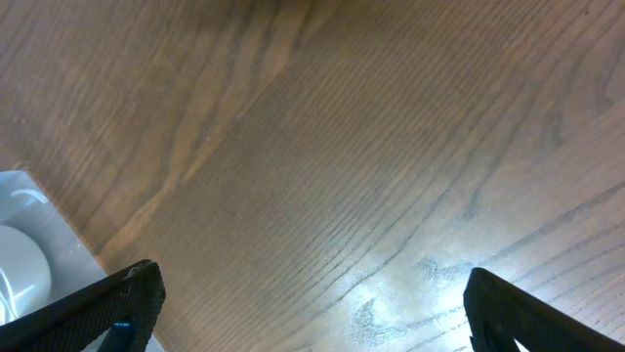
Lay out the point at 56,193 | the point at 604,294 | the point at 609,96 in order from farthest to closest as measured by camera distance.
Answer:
the point at 56,193 > the point at 604,294 > the point at 609,96

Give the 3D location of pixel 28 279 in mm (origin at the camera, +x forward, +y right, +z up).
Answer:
(287, -257, -95)

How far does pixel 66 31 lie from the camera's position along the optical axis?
0.277 metres

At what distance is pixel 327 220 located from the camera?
0.853ft

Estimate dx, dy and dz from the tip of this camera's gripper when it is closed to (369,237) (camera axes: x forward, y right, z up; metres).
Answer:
(0.160, 0.048, -0.015)

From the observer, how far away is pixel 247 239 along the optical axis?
277 millimetres

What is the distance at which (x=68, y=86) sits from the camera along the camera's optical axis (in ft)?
0.940

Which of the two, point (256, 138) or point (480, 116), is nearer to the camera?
point (480, 116)

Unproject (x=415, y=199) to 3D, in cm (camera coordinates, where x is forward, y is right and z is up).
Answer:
(24.3, 8.1, -1.9)

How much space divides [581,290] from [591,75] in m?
0.153

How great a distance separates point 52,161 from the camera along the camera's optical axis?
0.305 metres

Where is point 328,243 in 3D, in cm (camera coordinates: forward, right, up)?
(26.3, 1.6, -5.7)

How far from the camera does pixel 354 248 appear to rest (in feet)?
0.851

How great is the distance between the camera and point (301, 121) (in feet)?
0.820

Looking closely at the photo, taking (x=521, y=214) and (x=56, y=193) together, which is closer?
(x=521, y=214)

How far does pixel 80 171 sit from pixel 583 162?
1.366 ft

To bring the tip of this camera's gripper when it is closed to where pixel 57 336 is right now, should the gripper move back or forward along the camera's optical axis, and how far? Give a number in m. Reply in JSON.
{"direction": "back", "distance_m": 0.034}

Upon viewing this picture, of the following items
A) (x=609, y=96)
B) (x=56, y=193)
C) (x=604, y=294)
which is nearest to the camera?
(x=609, y=96)

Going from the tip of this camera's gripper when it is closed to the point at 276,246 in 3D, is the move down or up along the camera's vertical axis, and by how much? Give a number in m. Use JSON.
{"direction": "down", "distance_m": 0.027}

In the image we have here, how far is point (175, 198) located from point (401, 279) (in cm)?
20.8

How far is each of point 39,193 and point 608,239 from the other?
19.28 inches

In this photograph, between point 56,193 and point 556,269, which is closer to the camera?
point 556,269

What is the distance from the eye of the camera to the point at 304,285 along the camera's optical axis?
274 millimetres

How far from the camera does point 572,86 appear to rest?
0.687 ft

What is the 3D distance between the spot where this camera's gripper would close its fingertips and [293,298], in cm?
19.9

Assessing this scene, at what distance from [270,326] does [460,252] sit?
0.176 metres

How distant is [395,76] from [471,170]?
88 millimetres
